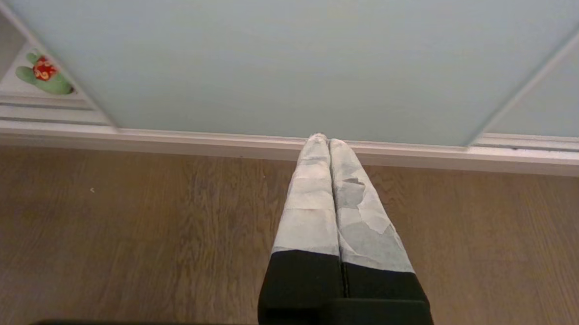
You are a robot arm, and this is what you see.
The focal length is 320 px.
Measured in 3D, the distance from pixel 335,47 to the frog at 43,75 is seventy centimetres.
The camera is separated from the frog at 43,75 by seventy-four centimetres.
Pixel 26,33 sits fifty-one centimetres from the camera.
